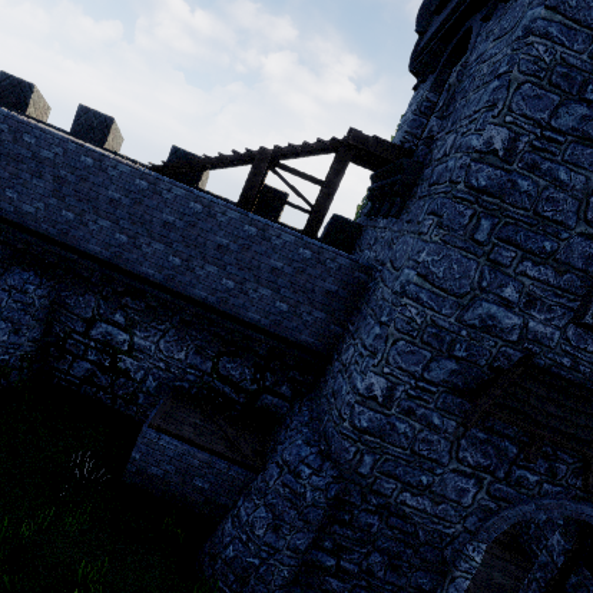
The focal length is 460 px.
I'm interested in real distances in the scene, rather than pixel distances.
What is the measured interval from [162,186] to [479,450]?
9145 mm

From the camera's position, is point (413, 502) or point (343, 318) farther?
point (343, 318)

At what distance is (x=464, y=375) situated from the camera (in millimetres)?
9021

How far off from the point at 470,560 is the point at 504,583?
474cm

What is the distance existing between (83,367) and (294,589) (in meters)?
7.78

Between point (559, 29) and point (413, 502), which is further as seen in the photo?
point (413, 502)

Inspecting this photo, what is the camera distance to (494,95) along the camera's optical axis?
8.38 metres

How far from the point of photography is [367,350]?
30.6ft

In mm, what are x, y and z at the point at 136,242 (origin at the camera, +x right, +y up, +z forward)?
(-4174, 1418, 11499)

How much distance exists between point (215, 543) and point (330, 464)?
9.31 feet

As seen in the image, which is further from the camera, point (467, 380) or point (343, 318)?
point (343, 318)

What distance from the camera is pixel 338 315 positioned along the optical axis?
39.2ft

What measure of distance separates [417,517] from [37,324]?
403 inches

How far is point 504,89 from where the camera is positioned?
8215 mm

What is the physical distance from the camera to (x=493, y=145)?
830 centimetres

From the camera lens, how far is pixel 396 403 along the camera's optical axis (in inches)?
358

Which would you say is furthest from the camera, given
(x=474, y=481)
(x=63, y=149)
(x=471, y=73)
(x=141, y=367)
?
(x=141, y=367)

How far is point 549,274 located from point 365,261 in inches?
199

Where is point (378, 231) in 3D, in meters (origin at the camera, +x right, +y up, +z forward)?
(2.24, 1.85, 12.97)

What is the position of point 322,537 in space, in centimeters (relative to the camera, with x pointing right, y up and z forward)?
(47, -468, 929)

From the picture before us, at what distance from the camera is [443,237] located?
8.60 meters

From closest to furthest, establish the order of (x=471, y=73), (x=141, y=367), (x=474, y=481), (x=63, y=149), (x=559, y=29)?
1. (x=559, y=29)
2. (x=474, y=481)
3. (x=471, y=73)
4. (x=63, y=149)
5. (x=141, y=367)

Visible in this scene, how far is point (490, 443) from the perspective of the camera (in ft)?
30.4
